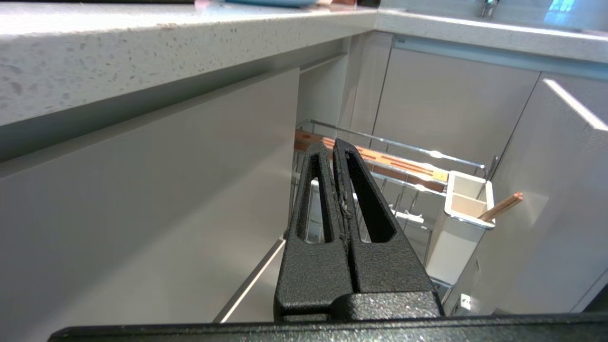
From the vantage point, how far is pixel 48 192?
194mm

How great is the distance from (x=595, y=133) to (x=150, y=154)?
46.5 centimetres

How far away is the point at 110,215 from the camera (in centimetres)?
24.2

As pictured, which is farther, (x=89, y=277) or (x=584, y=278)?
(x=584, y=278)

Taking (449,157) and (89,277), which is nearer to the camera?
(89,277)

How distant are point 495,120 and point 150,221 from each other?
740 millimetres

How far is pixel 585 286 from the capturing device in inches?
30.12

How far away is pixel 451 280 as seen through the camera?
0.57 meters

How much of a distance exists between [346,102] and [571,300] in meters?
0.80

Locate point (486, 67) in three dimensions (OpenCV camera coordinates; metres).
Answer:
(0.406, -0.240, 0.662)

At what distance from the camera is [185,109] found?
11.08 inches

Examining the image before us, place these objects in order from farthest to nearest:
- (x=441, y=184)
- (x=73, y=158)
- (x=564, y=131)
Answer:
(x=441, y=184) > (x=564, y=131) > (x=73, y=158)

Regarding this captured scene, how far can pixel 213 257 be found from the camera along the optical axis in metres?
0.40

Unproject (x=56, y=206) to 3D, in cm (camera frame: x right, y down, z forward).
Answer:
(-16.2, 2.0, 20.2)

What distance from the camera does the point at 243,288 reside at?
514 mm

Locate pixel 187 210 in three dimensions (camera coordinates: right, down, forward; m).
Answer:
(-0.121, 0.037, 0.326)

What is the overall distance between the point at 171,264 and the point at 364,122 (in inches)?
25.04

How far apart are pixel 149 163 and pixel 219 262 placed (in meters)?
0.20

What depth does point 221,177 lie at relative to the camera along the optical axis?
1.195 feet

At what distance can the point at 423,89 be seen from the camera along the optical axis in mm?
733

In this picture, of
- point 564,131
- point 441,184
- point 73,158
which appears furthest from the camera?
point 441,184

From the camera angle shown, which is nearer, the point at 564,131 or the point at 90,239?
the point at 90,239
